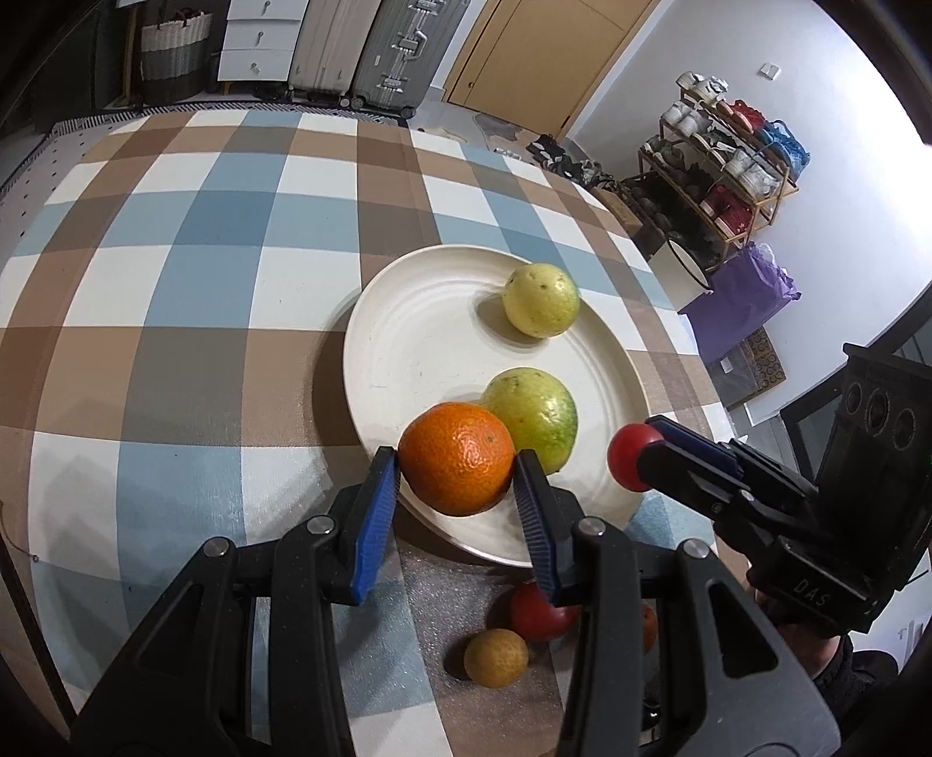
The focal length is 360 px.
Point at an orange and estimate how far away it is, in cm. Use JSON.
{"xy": [454, 450], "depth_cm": 10.5}
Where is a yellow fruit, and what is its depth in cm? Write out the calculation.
Location: (542, 295)
Opposite edges: (534, 263), (548, 336)
Apparent span = √((548 − 534)² + (336 − 263)²) = 74 px
Actual span ≈ 4.6 cm
Depth = focal length × actual span / apparent span = 360 × 4.6 / 74 = 22.4 cm
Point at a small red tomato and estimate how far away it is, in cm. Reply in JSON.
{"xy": [535, 619], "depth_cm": 12.4}
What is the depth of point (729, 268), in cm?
103.5
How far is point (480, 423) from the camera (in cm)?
11.5
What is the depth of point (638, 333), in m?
0.321
